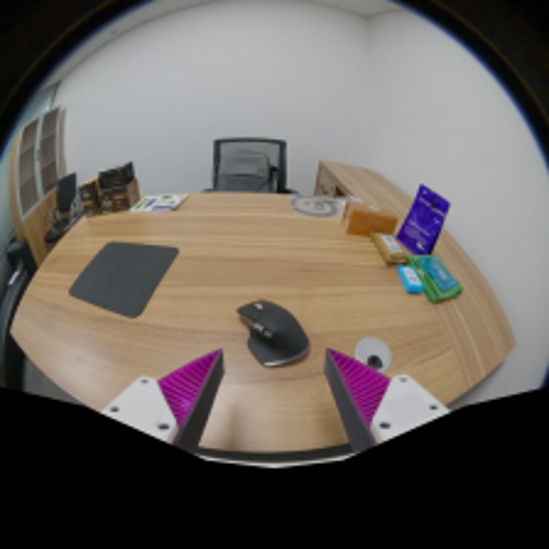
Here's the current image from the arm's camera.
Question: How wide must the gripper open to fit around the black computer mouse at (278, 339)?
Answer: 3.1 inches.

